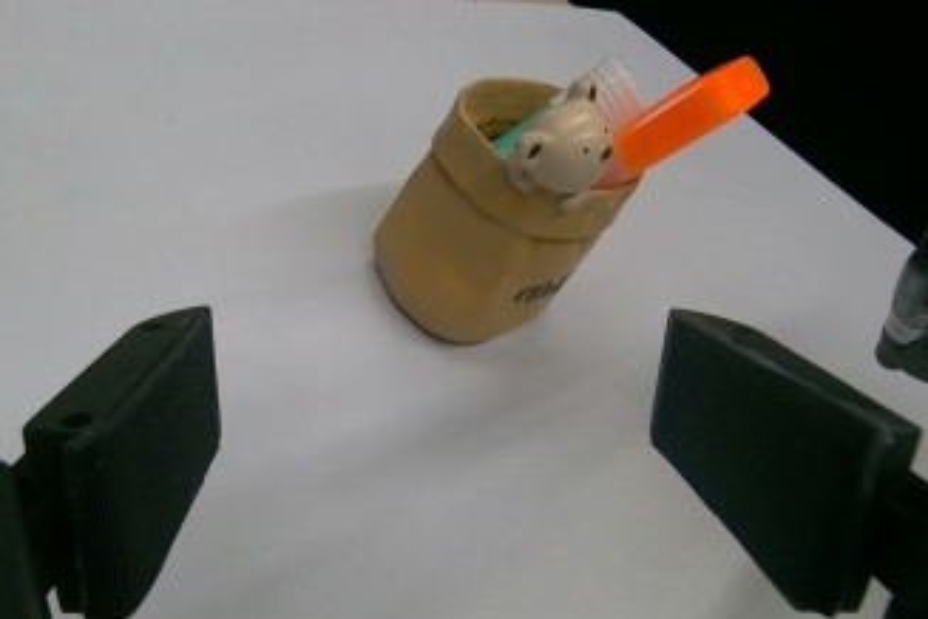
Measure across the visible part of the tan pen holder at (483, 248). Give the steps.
Real size ≈ 6.9 cm
Edge pixels: (424, 157), (572, 272)
Size in the image = √((572 − 424)² + (272 − 157)²) = 187 px
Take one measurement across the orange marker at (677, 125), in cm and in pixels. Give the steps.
Real size ≈ 1.5 cm
Edge pixels: (662, 100), (687, 142)
Size in the image = √((687 − 662)² + (142 − 100)²) = 49 px
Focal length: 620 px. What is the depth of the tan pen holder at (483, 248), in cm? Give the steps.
Distance from the camera = focal length × real size ÷ size in the image = 620 × 6.9 ÷ 187 = 22.9 cm
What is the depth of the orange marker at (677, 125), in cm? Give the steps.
Distance from the camera = focal length × real size ÷ size in the image = 620 × 1.5 ÷ 49 = 19.0 cm
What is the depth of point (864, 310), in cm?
37.7
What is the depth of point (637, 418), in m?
0.26
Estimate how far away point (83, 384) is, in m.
0.08
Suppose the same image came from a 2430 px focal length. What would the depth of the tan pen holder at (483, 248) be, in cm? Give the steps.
Distance from the camera = focal length × real size ÷ size in the image = 2430 × 6.9 ÷ 187 = 89.7 cm
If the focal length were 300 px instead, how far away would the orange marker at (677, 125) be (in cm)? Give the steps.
Distance from the camera = focal length × real size ÷ size in the image = 300 × 1.5 ÷ 49 = 9.2 cm
